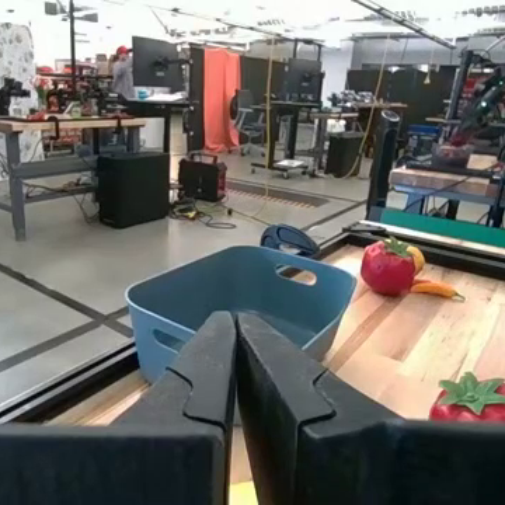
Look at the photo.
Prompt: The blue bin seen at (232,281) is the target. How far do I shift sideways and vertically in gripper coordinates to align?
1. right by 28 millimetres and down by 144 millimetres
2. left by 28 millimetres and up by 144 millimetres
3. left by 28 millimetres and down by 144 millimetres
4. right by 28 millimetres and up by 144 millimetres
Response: 1. right by 28 millimetres and down by 144 millimetres

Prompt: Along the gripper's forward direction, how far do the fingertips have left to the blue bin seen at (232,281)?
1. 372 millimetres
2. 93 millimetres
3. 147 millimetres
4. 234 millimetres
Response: 1. 372 millimetres

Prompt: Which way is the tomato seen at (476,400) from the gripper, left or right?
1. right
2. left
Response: 1. right

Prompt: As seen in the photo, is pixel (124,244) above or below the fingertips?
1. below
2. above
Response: 2. above

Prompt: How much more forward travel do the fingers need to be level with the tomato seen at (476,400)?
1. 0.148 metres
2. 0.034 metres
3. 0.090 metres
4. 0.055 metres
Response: 1. 0.148 metres

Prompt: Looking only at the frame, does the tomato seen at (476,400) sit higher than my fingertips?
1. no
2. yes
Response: 1. no

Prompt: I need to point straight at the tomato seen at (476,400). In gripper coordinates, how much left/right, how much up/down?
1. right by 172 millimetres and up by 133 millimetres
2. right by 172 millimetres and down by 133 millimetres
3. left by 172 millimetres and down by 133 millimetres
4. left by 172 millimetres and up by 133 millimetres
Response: 2. right by 172 millimetres and down by 133 millimetres

